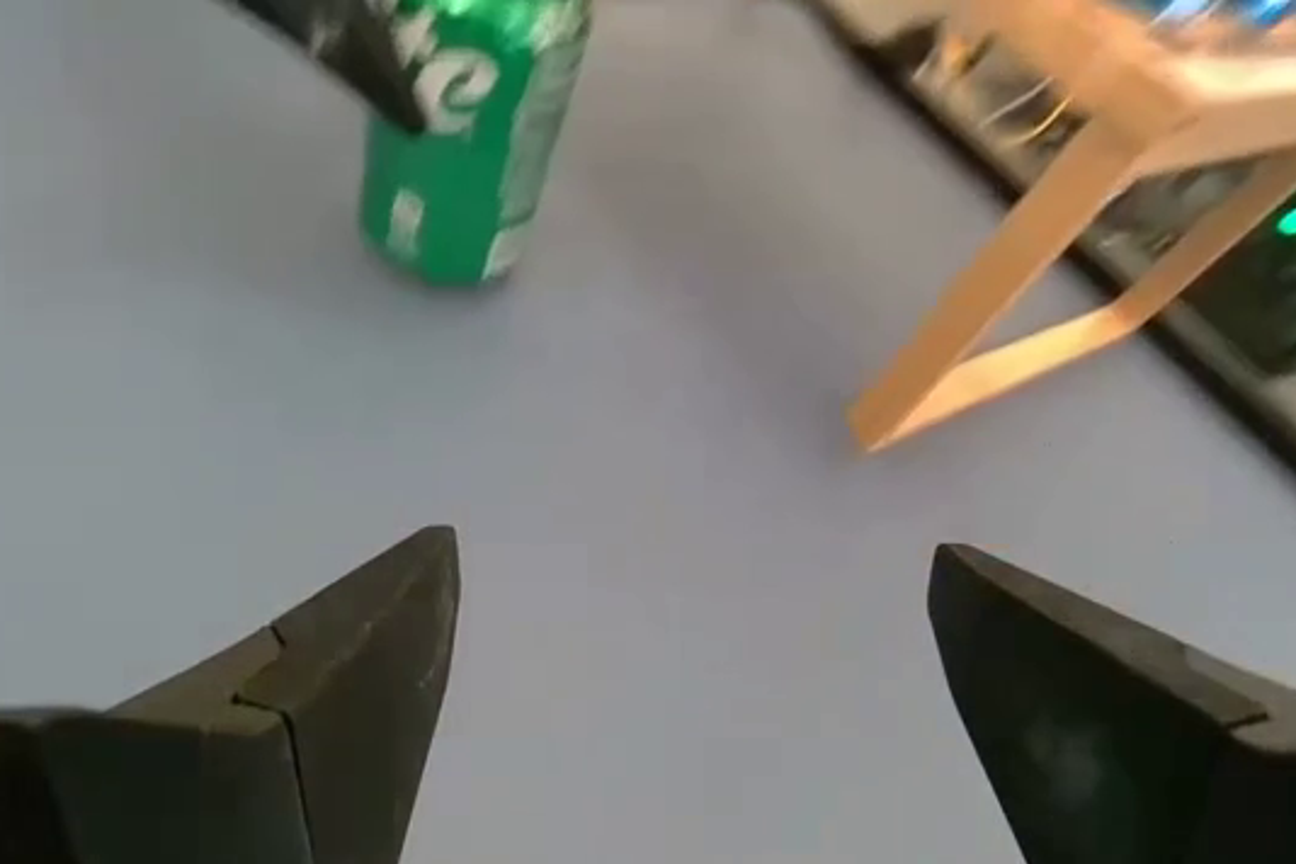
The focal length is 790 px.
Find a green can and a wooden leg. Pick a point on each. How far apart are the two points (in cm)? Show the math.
Green can: pixel (489, 49), depth ≈ 23.7 cm
Wooden leg: pixel (1088, 173), depth ≈ 23.4 cm
Gap across the image ≈ 18.4 cm
Depth gap = 23.7 - 23.4 = 0.3 cm
Total distance = √(gap across the image² + depth gap²) = √(18.4² + 0.3²) = 18.4 cm
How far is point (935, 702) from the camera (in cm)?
27.5
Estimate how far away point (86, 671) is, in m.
0.20
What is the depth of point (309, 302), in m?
0.29
